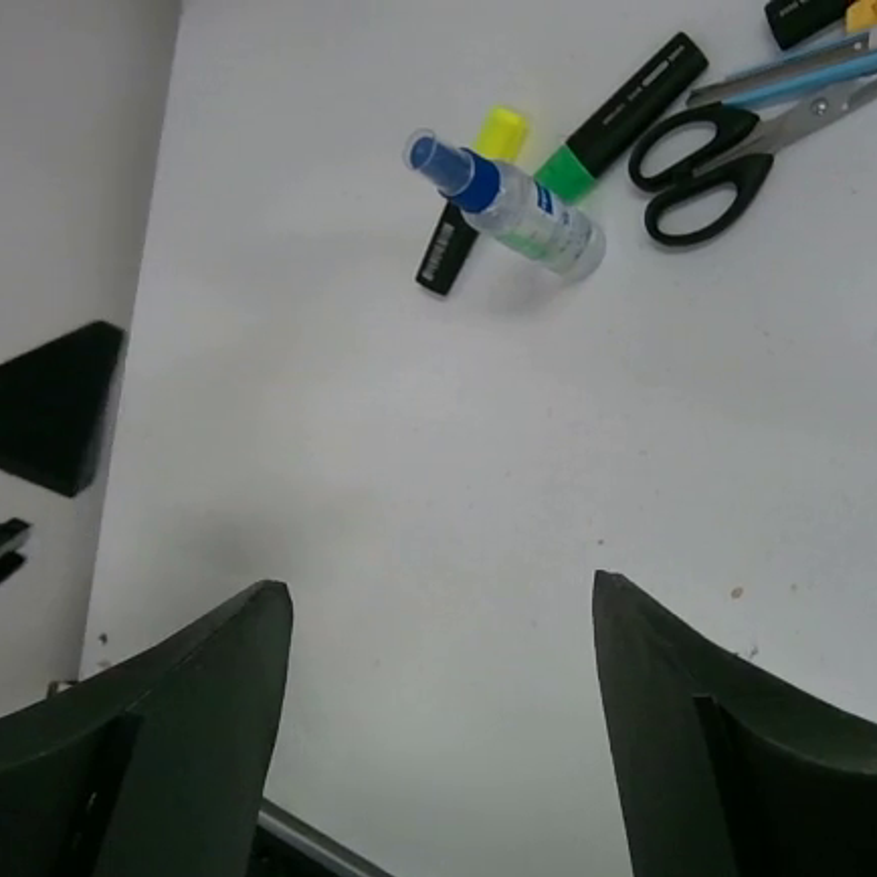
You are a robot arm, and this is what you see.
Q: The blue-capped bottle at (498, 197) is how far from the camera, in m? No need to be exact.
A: 0.33 metres
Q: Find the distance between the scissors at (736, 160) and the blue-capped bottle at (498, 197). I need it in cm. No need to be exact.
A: 11 centimetres
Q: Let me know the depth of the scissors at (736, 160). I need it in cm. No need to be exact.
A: 36 centimetres
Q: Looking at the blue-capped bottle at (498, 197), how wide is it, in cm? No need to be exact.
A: 3 centimetres
